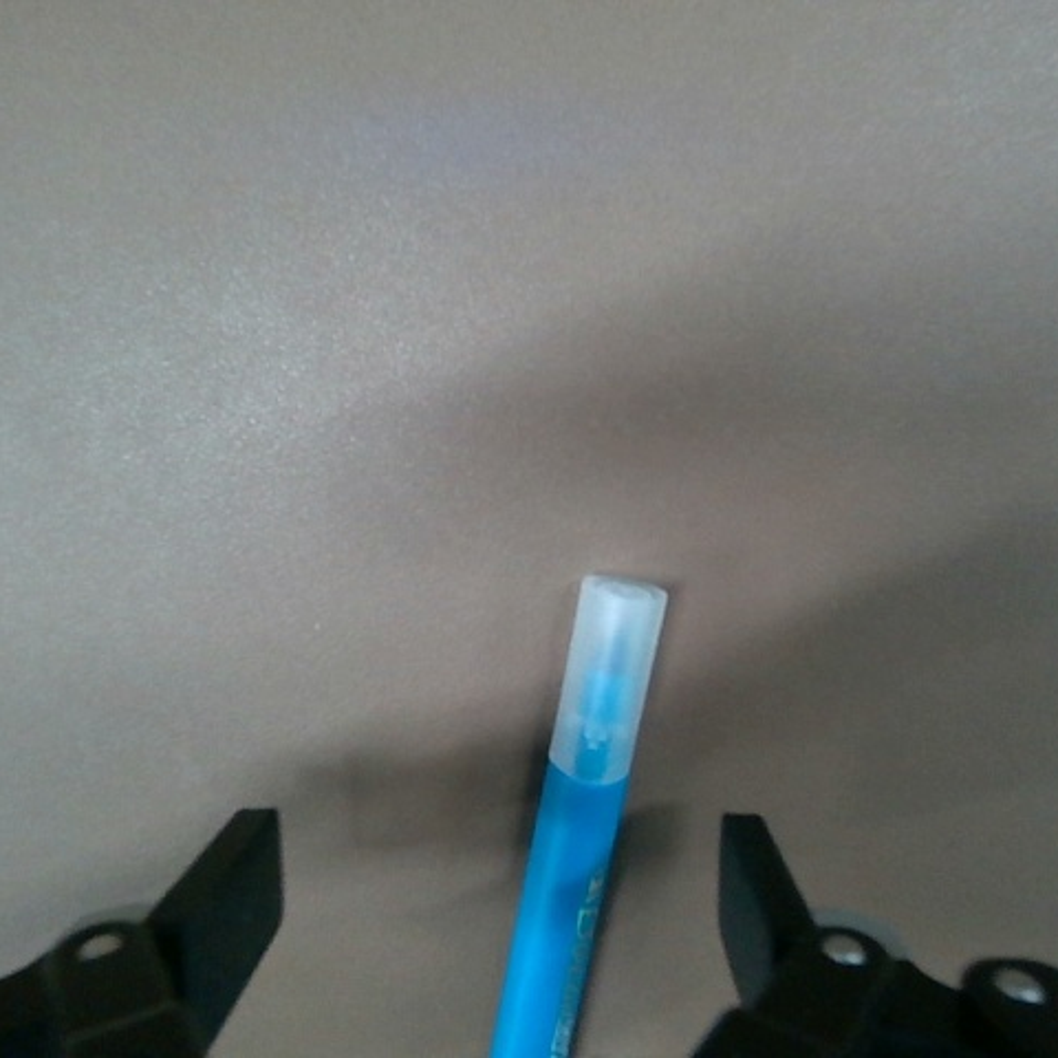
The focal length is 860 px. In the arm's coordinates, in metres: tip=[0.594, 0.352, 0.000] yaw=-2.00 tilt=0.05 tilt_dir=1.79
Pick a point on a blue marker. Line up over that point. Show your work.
Blue marker: at (589, 838)
Going straight down, the gripper lands at: (511, 829)
Gap right in the picture ≈ 0.015 m
Gap up in the picture ≈ 0.005 m
Picture right, in the arm's axes = (cos(yaw), sin(yaw)) = (cos(-2.00), sin(-2.00)) = (-0.416, -0.909)
Picture up, in the arm's axes = (-sin(yaw), cos(yaw)) = (0.909, -0.416)
Move = gap right * picture right + gap up * picture up = 0.015 * (-0.416, -0.909) + 0.005 * (0.909, -0.416) = (-0.002, -0.016) m
New position = tip + move = (0.594, 0.352) + (-0.002, -0.016) = (0.592, 0.336) m
Length of the move = sqrt((-0.002)^2 + (-0.016)^2) = 0.016 m
Already lined up (within 0.02 m)? 0.016 < 0.02, so yes
